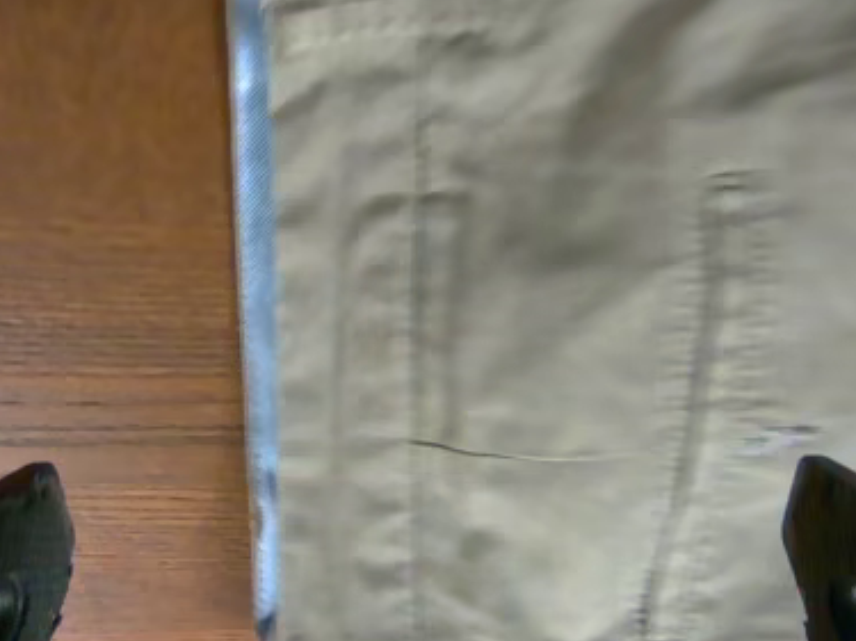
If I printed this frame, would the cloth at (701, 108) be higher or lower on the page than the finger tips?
Higher.
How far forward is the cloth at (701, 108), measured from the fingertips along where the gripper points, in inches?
5.5 in.
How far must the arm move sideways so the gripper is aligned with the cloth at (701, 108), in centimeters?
Right by 7.8 cm.
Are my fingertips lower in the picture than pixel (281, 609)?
No.
